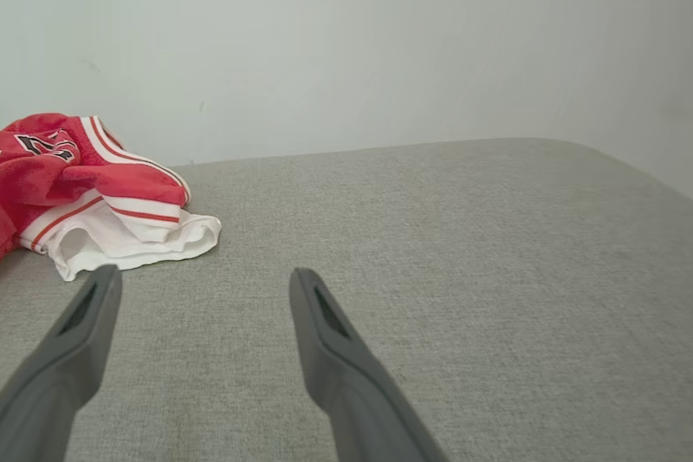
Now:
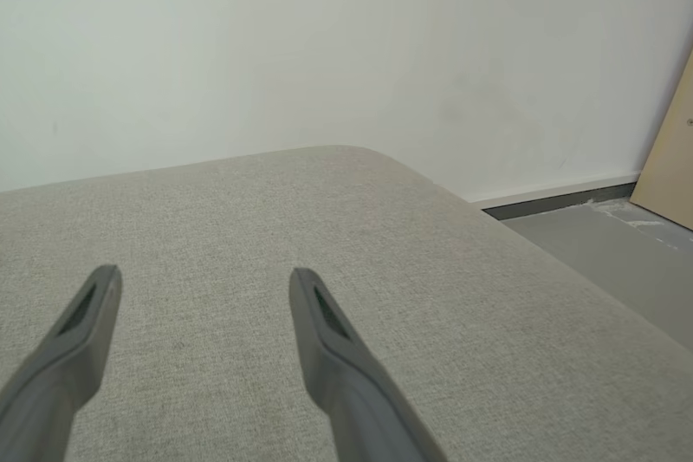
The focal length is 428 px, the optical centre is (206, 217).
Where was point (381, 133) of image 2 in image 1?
[577, 125]
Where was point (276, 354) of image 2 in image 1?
[538, 412]
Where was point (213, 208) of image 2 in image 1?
[406, 205]
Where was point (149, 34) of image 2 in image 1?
[311, 3]
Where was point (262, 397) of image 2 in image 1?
out of view
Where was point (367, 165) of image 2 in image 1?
[597, 166]
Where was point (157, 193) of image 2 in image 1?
[331, 181]
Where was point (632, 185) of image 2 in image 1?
out of view
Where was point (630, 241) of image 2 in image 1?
out of view
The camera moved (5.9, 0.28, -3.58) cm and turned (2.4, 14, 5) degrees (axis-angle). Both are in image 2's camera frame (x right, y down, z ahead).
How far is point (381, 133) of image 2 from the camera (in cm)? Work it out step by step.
Match in image 1: (577, 125)
Lens distortion: too large to triangulate
Depth ≈ 79.8 cm
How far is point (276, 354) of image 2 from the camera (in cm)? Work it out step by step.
Match in image 1: (538, 412)
Lens distortion: too large to triangulate
Depth ≈ 22.7 cm
